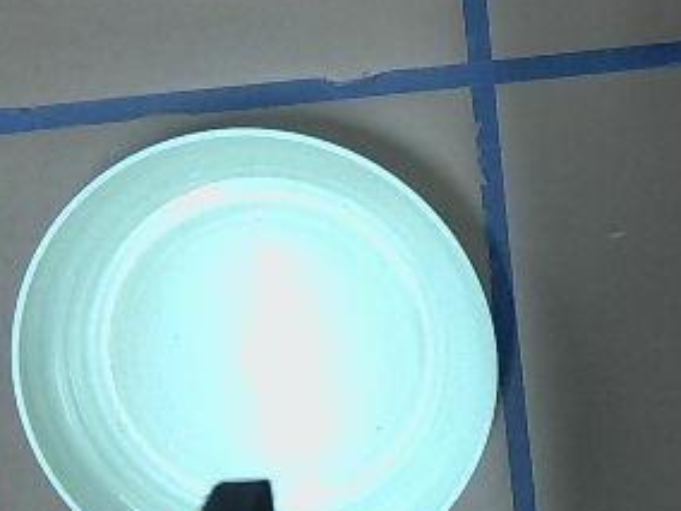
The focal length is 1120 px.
**What is the distance between the camera and the point at [41, 505]? Measure in cm.**
52.1 centimetres

**Estimate the distance that separates the point at [248, 416] and the point at [173, 245]. Measure in cm.**
7.9 centimetres

**How far away does the point at [399, 77] sit from the point where this was shot? Measure in cm.**
46.0 centimetres

**How far is the point at [425, 416] located from the point at [312, 229]? Measure in cm.**
9.2 centimetres

**Give me the range from the camera to the point at [248, 416]. Measure in cm.**
49.4 centimetres

**So how far away from us is the point at [425, 416] in this picture? Measure in cm.**
47.9 centimetres

